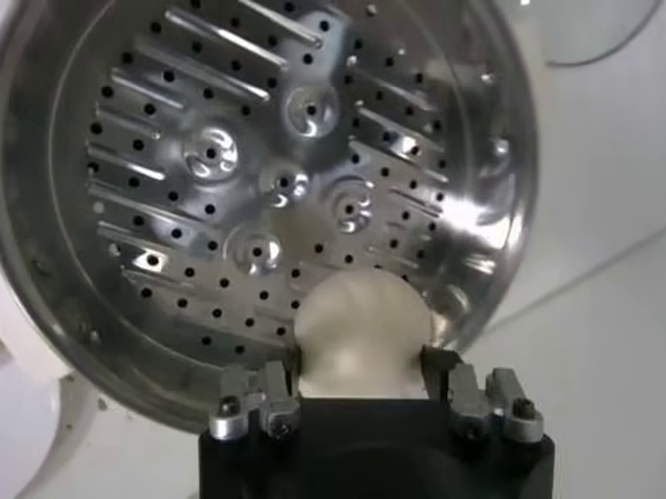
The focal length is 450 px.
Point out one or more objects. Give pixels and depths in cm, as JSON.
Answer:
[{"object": "baozi", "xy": [360, 332], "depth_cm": 23.1}]

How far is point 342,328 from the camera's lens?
0.232 meters

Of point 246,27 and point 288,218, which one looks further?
point 288,218

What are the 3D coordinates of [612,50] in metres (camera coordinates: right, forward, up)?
(0.324, 0.514, 0.230)

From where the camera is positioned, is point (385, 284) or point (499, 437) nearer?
point (499, 437)

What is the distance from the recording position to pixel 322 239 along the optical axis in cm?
32.4

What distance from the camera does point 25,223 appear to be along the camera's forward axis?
9.28 inches

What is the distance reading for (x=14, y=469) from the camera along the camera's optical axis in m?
0.432

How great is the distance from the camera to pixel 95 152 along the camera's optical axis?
0.898ft

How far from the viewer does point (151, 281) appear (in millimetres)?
304

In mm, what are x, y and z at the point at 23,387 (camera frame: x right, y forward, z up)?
(-287, 417, -128)

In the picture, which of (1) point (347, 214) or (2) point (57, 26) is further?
(1) point (347, 214)

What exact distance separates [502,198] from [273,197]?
152 mm

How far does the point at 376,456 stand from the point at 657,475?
31.95 inches

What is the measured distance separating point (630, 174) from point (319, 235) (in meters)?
0.460

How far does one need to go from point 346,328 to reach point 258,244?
0.111m

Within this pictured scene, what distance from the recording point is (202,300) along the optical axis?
0.316 meters

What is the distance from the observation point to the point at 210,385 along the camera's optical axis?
0.299m
